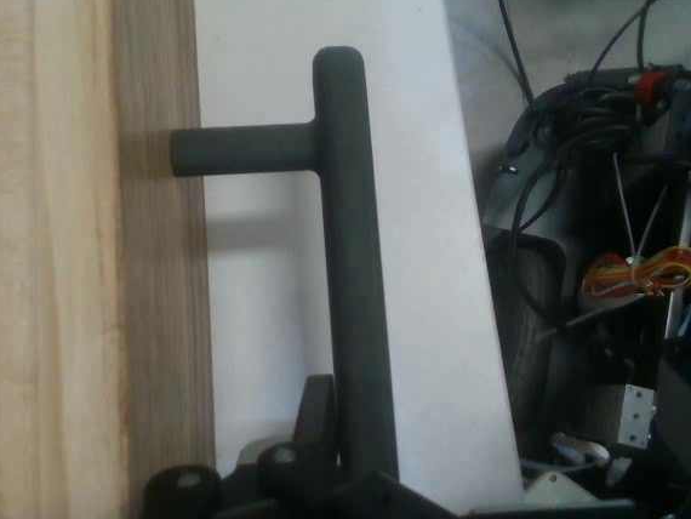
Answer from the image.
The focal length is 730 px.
**Estimate depth: the surface at <287, 118>. In centimeters, please. Round it.**
28 cm.

**Could you check which is nearer to the camera, the surface at <213, 114> or the surface at <491, 117>?**
The surface at <213, 114>.

**What's the straight distance from the surface at <491, 117> over to the surface at <273, 426> (centimeters)? Round it.**
54 cm.

**Quick one: depth of the surface at <273, 426> (centimeters)? Round it.**
26 cm.

